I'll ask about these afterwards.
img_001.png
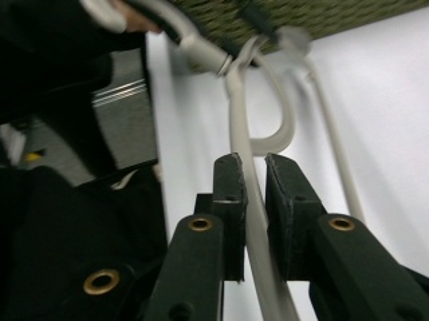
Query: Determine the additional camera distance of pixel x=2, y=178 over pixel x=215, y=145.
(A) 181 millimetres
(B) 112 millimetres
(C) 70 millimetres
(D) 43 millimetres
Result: C
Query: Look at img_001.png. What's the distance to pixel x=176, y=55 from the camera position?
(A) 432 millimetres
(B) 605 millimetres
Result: A
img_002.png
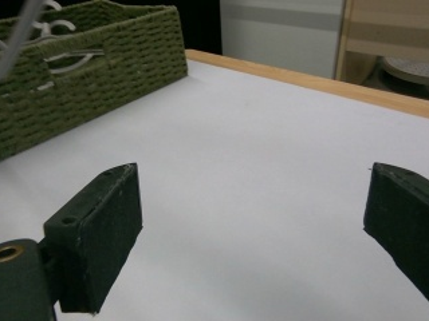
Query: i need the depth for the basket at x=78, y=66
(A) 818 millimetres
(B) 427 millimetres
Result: B
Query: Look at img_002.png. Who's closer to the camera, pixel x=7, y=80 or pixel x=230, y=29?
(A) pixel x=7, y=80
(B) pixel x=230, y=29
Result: A
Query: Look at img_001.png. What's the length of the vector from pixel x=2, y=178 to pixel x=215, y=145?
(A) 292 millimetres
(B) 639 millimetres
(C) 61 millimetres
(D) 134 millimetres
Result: A
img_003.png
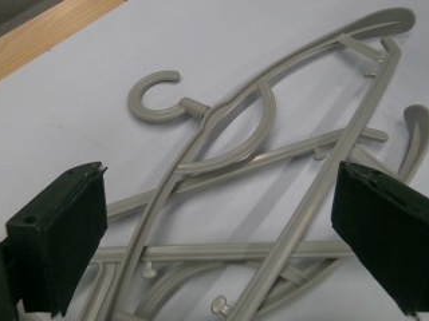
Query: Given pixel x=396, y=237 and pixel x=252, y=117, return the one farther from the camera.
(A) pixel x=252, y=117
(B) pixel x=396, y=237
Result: A
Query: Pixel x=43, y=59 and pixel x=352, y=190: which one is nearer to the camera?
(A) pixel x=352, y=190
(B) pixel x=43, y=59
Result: A
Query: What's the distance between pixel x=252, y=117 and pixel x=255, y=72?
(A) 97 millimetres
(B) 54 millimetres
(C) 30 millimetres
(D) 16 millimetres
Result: B
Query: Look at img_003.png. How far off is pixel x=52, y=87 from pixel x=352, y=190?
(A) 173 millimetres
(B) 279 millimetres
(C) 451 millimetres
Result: B
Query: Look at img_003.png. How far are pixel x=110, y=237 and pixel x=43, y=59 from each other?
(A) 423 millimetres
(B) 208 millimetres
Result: B
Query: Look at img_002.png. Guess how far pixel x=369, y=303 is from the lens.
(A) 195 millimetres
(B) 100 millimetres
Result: A
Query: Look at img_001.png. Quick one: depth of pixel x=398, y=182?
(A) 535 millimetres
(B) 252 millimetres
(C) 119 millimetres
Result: B
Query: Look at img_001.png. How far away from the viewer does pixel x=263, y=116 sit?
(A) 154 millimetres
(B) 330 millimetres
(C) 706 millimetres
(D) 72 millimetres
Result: B
